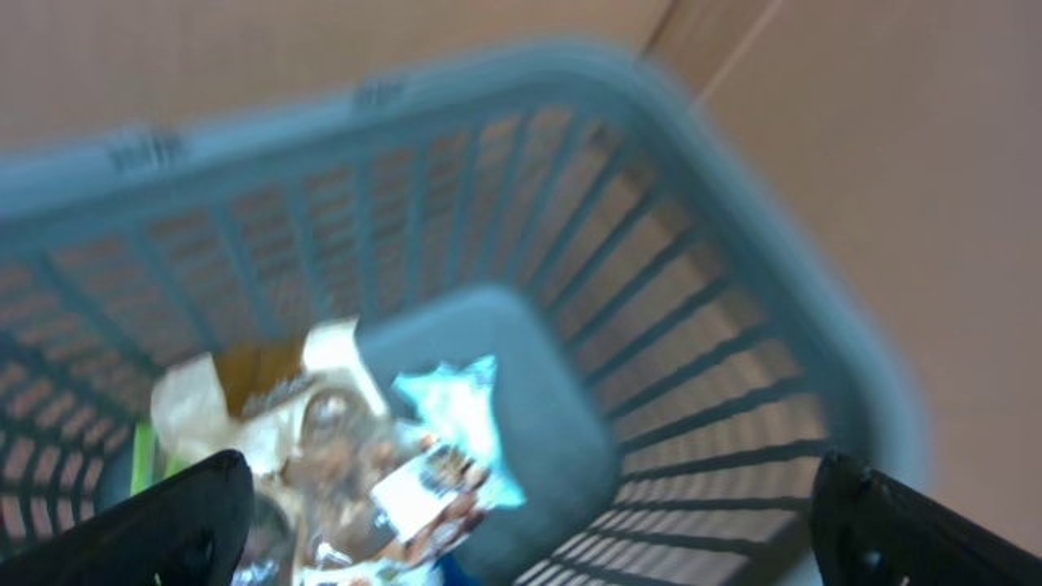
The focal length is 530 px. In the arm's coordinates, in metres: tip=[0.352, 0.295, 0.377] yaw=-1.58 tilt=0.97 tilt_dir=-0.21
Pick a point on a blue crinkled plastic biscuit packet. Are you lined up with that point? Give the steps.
Blue crinkled plastic biscuit packet: pixel (446, 393)
Where the gripper would land if lowered straight down: (397, 544)
Gap right in the image ≈ 0.032 m
Gap up in the image ≈ 0.119 m
Image right, in the arm's axes = (cos(yaw), sin(yaw)) = (cos(-1.58), sin(-1.58)) = (-0.009, -1.000)
Image up, in the arm's axes = (-sin(yaw), cos(yaw)) = (1.000, -0.009)
Move = gap right × image right + gap up × image up = 0.032 × (-0.009, -1.000) + 0.119 × (1.000, -0.009) = (0.119, -0.033) m
Target = tip + move = (0.352, 0.295) + (0.119, -0.033) = (0.471, 0.262) m
Length of the move = √(0.119² + (-0.033)²) = 0.123 m
Lined up (within 0.02 m)? 0.123 ≥ 0.02, so no
